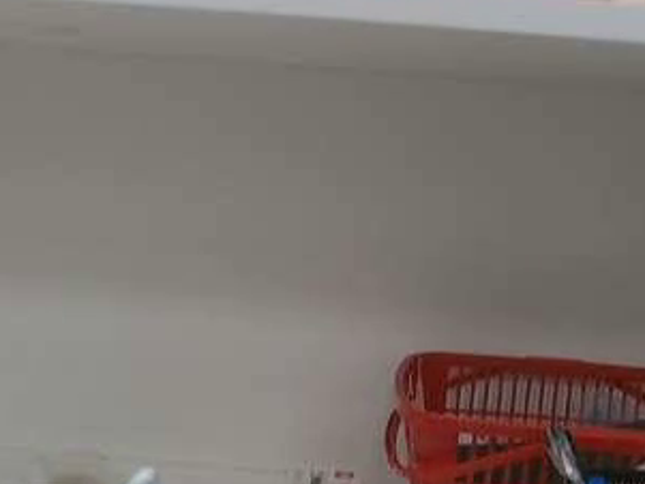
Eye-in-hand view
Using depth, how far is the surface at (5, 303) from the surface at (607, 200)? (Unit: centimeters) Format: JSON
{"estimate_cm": 47.3}

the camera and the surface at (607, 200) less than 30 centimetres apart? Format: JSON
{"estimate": false}

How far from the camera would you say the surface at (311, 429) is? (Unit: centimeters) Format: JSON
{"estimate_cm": 66.5}

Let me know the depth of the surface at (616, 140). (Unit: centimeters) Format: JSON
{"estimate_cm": 61.8}

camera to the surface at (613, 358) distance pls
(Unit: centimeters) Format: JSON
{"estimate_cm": 63.4}

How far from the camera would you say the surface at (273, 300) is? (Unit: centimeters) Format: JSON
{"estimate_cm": 65.8}

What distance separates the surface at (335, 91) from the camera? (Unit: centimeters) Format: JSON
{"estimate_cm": 63.7}

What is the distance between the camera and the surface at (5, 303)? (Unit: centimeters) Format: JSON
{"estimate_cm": 68.1}

